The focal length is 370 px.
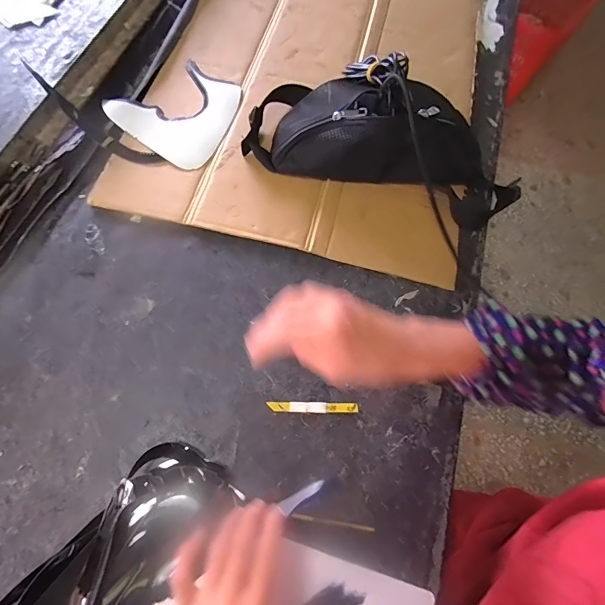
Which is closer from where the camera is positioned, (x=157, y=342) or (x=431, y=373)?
(x=431, y=373)

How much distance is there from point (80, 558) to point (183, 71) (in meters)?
0.64

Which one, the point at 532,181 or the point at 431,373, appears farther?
the point at 532,181

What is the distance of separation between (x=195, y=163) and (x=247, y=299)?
0.21 m

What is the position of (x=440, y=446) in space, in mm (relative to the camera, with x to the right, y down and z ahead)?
(149, 155, 396)

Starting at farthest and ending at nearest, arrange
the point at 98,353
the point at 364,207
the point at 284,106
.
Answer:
1. the point at 284,106
2. the point at 364,207
3. the point at 98,353

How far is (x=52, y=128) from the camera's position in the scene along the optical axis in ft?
1.58

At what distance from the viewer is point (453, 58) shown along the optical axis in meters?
0.60

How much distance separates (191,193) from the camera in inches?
19.02

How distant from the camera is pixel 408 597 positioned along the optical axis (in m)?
0.34

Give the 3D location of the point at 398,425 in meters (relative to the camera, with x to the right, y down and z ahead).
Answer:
(0.104, 0.133, 0.398)

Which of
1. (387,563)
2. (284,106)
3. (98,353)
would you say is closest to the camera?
(387,563)

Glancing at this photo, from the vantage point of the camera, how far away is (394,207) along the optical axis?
48.7 cm

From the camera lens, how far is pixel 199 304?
0.43m

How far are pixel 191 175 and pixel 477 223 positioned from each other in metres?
0.39

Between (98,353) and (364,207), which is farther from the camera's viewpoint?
(364,207)

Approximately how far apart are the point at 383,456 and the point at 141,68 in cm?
67.2

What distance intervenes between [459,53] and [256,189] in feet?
1.40

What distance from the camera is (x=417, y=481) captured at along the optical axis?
379 mm

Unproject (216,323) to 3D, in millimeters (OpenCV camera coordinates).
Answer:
(-99, 24, 425)

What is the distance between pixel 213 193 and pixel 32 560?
0.43 metres

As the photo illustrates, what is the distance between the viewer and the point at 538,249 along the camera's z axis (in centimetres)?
146.9

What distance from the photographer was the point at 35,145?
1.544ft
